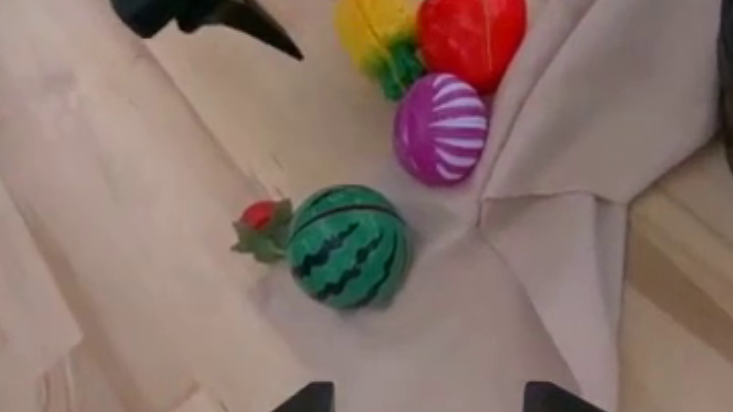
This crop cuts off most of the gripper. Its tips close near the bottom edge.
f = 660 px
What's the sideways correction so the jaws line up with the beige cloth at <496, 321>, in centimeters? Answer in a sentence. Laterally, the beige cloth at <496, 321> lies away from the gripper tips by 4.9 centimeters right.
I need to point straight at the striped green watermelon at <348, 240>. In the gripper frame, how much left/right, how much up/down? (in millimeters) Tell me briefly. Move 25 millimeters left and 29 millimeters down.
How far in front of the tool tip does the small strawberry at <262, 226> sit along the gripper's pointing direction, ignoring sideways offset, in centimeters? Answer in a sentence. The remaining forward travel before the fingers are even with the small strawberry at <262, 226> is 25.4 centimeters.
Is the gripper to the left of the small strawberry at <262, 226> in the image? nope
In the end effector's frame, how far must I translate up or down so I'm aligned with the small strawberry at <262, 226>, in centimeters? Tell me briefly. The gripper should go 3.5 centimeters down.
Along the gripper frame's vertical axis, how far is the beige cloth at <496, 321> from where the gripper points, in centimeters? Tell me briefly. The gripper should go 7.4 centimeters down.
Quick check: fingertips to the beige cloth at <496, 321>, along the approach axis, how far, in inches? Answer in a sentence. The axial distance from the jaws to the beige cloth at <496, 321> is 8.3 inches.
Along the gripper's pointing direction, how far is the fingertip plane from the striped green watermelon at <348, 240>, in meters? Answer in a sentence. Along the tool axis, the striped green watermelon at <348, 240> sits beyond the tool tip by 0.203 meters.
